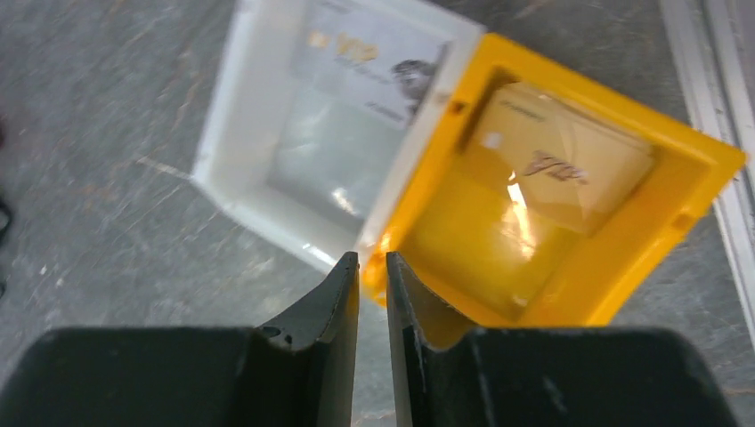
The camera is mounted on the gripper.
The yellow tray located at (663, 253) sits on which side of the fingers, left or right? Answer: right
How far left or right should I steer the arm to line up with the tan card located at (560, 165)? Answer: right: 10.3 cm
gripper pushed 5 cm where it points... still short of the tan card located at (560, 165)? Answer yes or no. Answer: yes
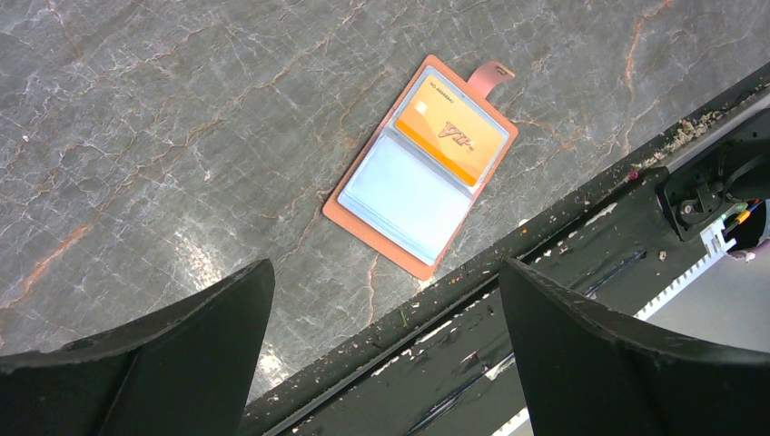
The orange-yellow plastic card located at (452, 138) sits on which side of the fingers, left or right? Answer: right
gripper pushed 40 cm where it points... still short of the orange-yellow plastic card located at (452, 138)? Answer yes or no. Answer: no
